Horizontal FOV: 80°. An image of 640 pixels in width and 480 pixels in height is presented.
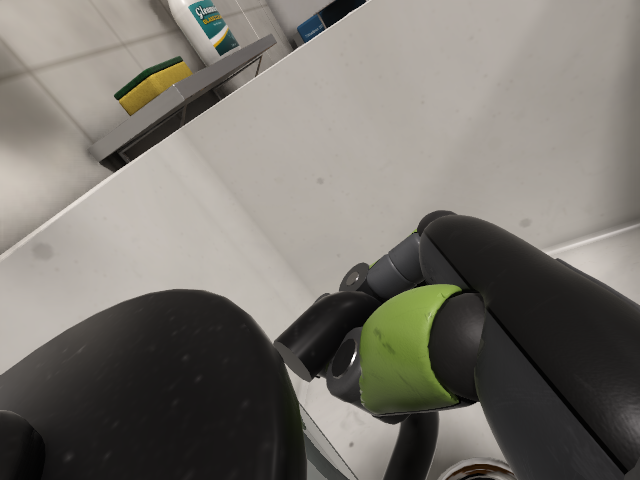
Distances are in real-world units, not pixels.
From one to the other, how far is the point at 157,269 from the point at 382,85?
274mm

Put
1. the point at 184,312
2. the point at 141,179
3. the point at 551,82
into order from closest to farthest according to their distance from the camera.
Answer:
the point at 184,312, the point at 551,82, the point at 141,179

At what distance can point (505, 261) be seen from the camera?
89mm

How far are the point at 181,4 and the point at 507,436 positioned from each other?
0.760m

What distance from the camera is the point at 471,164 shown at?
390 millimetres

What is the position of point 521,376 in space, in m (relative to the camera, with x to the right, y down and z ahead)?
(0.034, 0.023, 0.065)

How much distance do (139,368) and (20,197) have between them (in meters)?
0.409

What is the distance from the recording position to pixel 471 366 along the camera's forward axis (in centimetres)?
8.0

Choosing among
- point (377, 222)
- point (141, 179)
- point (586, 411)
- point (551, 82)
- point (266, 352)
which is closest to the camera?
point (586, 411)

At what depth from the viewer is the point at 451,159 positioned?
391 millimetres

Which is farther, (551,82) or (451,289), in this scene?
(551,82)

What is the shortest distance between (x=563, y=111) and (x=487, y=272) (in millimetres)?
341

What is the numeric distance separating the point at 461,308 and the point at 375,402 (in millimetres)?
39

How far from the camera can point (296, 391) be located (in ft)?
1.482

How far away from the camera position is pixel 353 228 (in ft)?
1.491

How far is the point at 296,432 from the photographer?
0.231ft

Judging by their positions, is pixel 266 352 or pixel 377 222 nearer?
pixel 266 352

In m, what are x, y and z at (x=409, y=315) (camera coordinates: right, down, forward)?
(0.021, 0.018, 0.092)

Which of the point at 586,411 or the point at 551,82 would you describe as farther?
the point at 551,82

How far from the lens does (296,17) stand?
4.367 feet

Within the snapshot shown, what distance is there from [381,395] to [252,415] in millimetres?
45

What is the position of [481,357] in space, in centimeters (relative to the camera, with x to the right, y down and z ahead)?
(3.2, 2.3, 7.6)

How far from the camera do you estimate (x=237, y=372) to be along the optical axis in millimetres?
78
